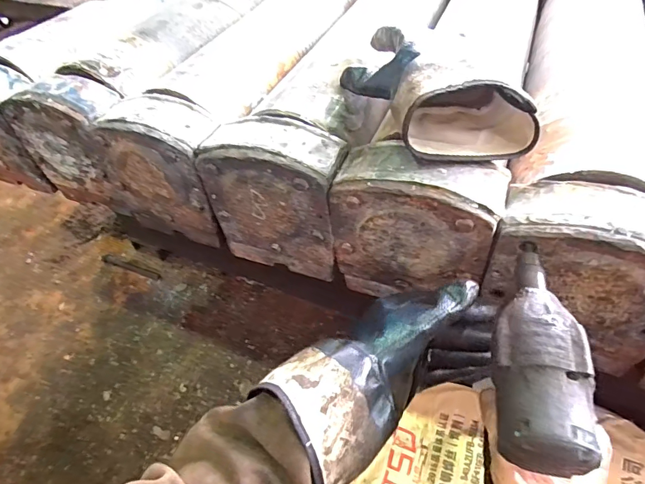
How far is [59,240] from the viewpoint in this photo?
112.9 centimetres

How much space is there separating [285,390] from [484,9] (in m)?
0.73

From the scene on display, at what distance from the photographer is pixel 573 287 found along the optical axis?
382 millimetres

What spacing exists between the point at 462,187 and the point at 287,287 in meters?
0.69

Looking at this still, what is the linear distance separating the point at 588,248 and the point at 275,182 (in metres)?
0.29

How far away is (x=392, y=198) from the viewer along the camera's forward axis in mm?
399

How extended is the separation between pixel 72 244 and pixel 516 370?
1.14 metres

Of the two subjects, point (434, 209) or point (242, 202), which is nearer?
point (434, 209)

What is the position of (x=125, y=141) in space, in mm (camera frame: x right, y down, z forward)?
(-233, -119, 497)

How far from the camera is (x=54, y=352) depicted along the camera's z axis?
93.4 cm

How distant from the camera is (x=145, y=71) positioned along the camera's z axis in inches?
24.25

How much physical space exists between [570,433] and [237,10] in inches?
30.49

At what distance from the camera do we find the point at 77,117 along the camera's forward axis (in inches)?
20.53

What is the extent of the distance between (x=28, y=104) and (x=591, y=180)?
0.64 metres

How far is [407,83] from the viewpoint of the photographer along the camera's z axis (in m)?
0.38

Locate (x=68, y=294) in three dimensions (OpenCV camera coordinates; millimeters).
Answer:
(-619, 127, 1031)

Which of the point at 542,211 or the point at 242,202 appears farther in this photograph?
the point at 242,202

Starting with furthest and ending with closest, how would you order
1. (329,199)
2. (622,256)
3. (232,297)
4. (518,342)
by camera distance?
1. (232,297)
2. (329,199)
3. (622,256)
4. (518,342)

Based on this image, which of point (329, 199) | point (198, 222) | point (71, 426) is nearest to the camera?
point (329, 199)

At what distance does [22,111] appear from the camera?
21.46 inches

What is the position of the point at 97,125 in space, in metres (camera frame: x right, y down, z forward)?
(-0.269, -0.140, 0.503)

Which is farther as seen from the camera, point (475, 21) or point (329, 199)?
point (475, 21)

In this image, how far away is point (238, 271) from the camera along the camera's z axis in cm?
105.5
